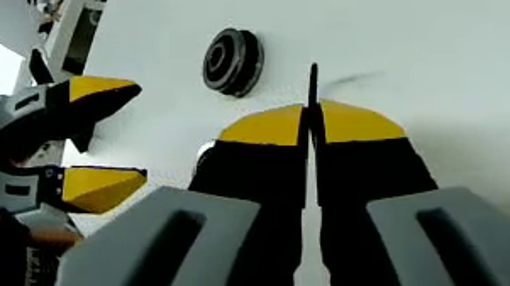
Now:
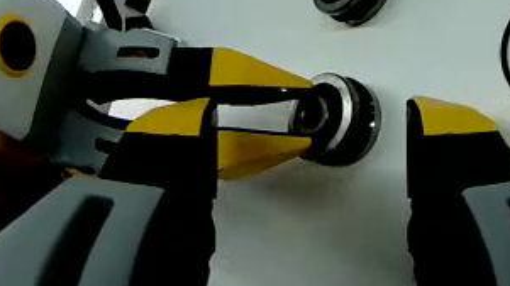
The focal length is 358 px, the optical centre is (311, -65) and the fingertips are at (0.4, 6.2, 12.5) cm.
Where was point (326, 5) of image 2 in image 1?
[212, 83]
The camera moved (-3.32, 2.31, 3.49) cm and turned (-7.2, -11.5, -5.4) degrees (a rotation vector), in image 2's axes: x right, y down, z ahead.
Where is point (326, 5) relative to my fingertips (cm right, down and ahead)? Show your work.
Match in image 1: (212, 83)
Lens distortion: too large to triangulate
Depth ≈ 18.1 cm
Right of the camera = (x − centre x) × depth / focal length = (326 − 311) × 18.1 / 358 = 0.8 cm
Down from the camera = (y − centre y) × depth / focal length = (5 − (-65)) × 18.1 / 358 = 3.5 cm
From the fingertips = (right, down, depth) − fingertips = (0.8, 3.5, 18.1) − (0.4, 6.2, 12.5) = (0.4, -2.7, 5.6) cm
Between the fingers? no
